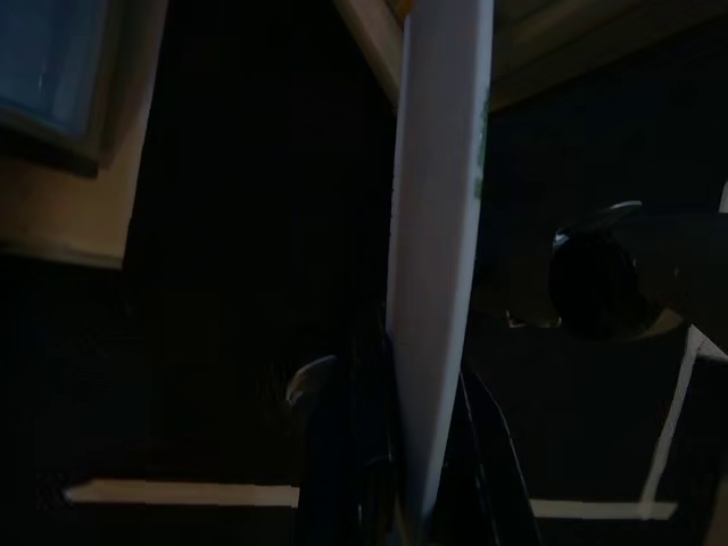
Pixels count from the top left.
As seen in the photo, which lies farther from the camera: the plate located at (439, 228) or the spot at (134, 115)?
The spot at (134, 115).

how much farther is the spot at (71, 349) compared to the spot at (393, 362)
Approximately 17.7 inches.

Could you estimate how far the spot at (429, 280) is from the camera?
Approximately 2.6 inches.

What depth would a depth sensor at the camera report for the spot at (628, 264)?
Approximately 12.0 inches.

